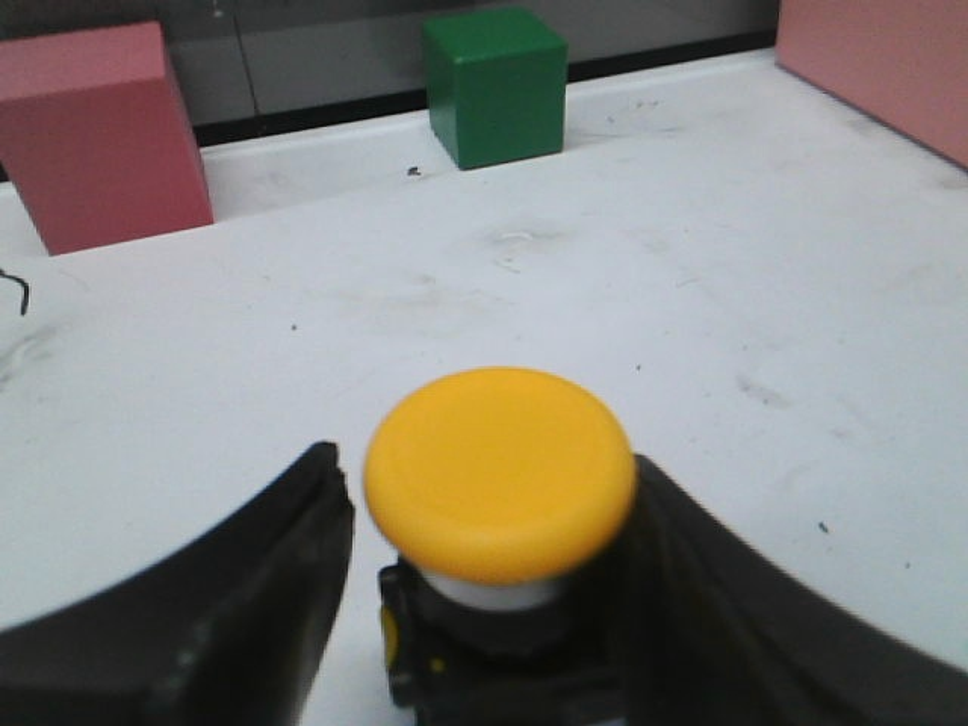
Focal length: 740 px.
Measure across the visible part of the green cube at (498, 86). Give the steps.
Real size ≈ 6.1 cm
Edge pixels: (429, 94), (564, 79)
Apparent size = sqrt((564 - 429)^2 + (94 - 79)^2) = 136 px
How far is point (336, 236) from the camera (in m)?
0.281
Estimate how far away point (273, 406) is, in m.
0.214
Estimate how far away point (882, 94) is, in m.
0.329
